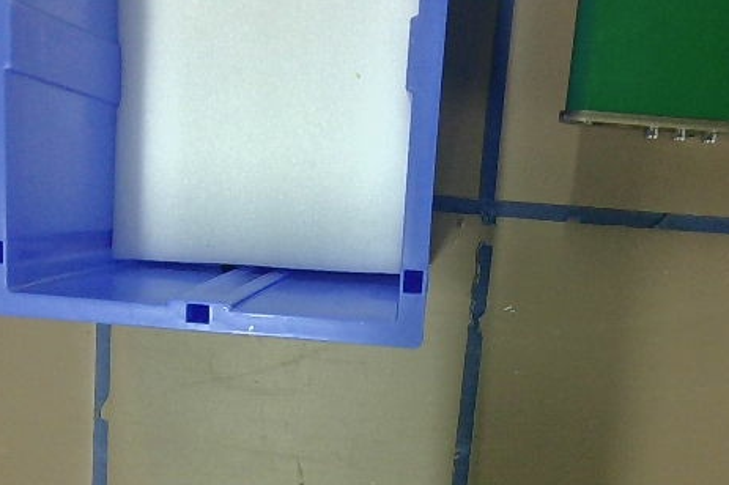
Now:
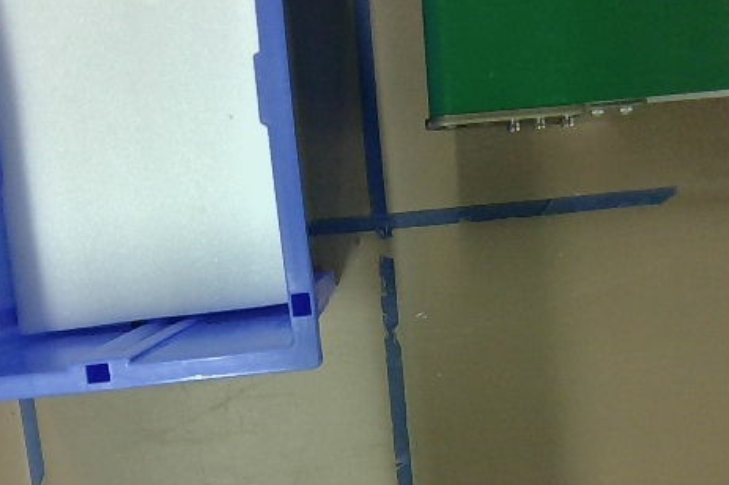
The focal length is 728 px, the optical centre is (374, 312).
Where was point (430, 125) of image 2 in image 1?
[565, 117]
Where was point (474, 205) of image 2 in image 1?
[587, 206]
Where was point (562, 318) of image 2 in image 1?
[653, 338]
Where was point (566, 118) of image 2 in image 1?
[708, 134]
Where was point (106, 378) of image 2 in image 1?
[205, 320]
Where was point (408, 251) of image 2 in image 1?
[509, 241]
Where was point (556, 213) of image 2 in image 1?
[669, 230]
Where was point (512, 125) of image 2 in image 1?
[650, 131]
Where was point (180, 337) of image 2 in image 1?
[274, 290]
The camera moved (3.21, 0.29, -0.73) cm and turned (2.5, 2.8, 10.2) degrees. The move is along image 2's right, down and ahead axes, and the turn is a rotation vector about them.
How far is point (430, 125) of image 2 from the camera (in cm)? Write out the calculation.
Same point in image 1: (565, 117)
Lens distortion: small
With the camera's turn undone = (565, 117) rotated by (-2.5, -2.8, -10.2) degrees = (492, 126)
Parallax in x = 492 − 430 = 62 px
Pixels from centre = 492 − 374 = 118 px
Depth = (focal length × move right − pixels from centre × move ahead) / parallax = (728 × 3.21 − 118 × (-0.73)) / 62 = (2336.88 − (-86.14)) / 62 = 2423.02 / 62 = 39.1 cm
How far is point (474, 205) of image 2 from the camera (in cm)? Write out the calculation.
Same point in image 1: (587, 206)
Lens distortion: small
With the camera's turn undone = (587, 206) rotated by (-2.5, -2.8, -10.2) degrees = (529, 207)
Parallax in x = 529 − 474 = 55 px
Pixels from centre = 529 − 374 = 155 px
Depth = (focal length × move right − pixels from centre × move ahead) / parallax = (728 × 3.21 − 155 × (-0.73)) / 55 = (2336.88 − (-113.15)) / 55 = 2450.03 / 55 = 44.5 cm
